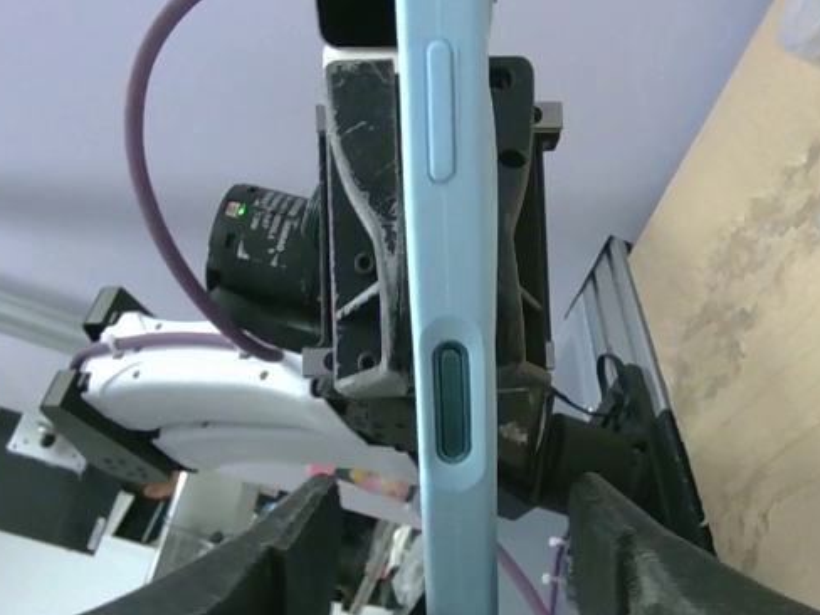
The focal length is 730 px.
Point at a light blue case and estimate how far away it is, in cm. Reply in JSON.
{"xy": [446, 103], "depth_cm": 9.6}
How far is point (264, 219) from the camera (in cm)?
30.1
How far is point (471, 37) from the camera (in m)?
0.095
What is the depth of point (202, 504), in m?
1.241
